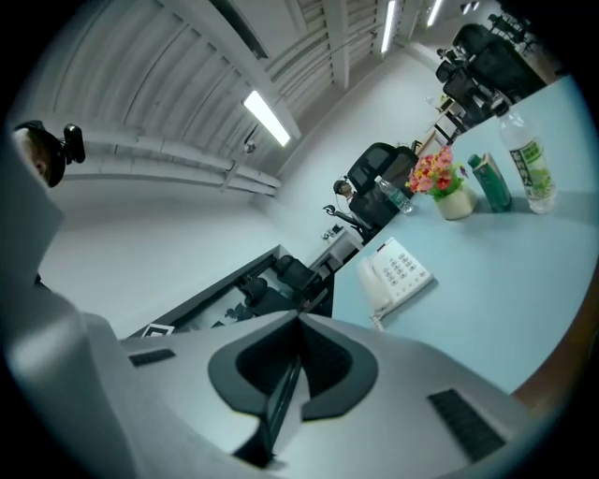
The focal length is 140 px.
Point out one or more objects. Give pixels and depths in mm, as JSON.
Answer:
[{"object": "phone", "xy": [398, 276], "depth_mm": 315}]

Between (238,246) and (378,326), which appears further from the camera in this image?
(238,246)

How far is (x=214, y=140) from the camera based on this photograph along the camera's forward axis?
1699 mm

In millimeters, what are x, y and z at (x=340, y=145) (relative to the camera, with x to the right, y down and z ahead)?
(866, -2013, 2647)

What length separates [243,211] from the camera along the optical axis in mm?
2807

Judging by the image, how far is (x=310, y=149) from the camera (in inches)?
113.11

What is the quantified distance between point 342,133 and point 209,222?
3112mm

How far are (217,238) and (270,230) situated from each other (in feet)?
4.380

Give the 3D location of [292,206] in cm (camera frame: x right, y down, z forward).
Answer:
(-17.0, -77.5, 325.5)

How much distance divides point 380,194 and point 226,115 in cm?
228.2

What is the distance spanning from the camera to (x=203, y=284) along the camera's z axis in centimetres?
113.5

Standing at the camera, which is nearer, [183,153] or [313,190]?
[183,153]

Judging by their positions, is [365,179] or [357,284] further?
[365,179]

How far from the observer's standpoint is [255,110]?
1261 mm

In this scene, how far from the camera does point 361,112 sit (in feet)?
7.638

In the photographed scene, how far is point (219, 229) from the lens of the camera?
6.163 ft

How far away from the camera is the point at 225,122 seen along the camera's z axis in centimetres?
158.1

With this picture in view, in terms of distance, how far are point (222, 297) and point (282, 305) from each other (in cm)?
94.5
